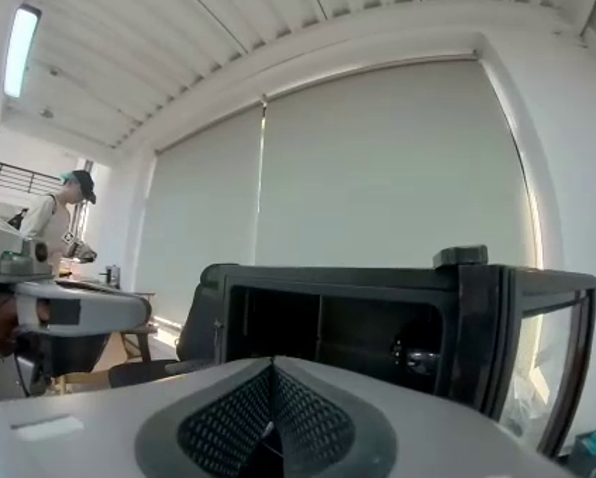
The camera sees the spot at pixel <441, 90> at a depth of 44.2 inches.
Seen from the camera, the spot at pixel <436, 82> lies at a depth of 44.9 inches.
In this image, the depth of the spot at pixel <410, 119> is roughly 46.7 inches.
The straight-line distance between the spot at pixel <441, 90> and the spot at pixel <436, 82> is 3.2 inches.
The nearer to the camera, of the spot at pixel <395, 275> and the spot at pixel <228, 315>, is the spot at pixel <395, 275>.
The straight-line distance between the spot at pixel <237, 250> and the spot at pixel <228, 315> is 48.5 inches.
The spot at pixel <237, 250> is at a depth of 60.5 inches.
